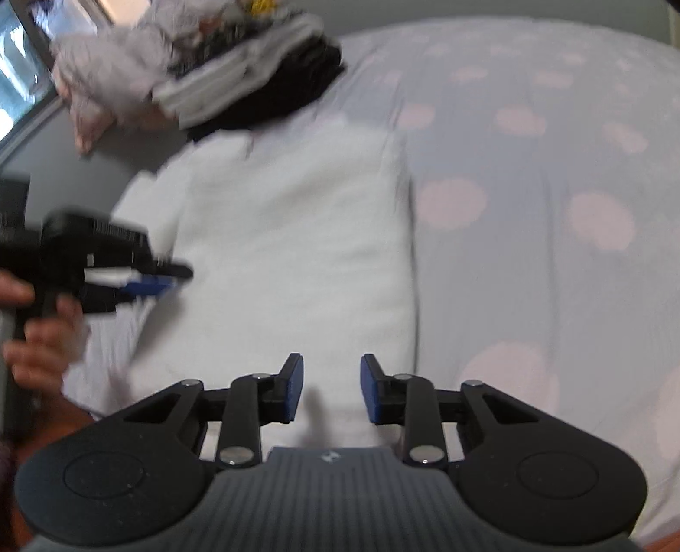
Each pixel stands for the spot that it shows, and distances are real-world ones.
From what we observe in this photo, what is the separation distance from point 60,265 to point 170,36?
1.504 metres

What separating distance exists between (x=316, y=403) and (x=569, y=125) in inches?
15.77

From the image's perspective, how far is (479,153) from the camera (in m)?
0.302

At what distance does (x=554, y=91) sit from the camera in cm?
33.6

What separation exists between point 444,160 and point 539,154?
0.105 meters

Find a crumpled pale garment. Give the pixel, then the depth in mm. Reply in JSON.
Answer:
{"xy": [122, 71], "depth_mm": 782}

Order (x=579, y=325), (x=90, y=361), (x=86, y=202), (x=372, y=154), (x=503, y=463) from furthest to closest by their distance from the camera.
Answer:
1. (x=86, y=202)
2. (x=90, y=361)
3. (x=372, y=154)
4. (x=579, y=325)
5. (x=503, y=463)

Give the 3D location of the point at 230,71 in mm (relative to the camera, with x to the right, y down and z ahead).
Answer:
(-173, -332, 429)

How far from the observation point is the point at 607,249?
18.9 centimetres

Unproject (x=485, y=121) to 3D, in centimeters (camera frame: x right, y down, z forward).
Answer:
(17.6, -18.7, 33.4)

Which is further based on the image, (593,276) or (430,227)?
(430,227)

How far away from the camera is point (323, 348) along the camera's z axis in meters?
0.222

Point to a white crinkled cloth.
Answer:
(295, 231)

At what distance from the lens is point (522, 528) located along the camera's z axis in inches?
1.31

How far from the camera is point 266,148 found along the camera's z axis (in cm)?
47.5

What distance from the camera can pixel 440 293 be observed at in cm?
22.5

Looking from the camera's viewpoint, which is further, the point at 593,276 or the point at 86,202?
the point at 86,202

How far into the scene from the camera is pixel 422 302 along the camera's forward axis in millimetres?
227

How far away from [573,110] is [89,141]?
4.982 feet
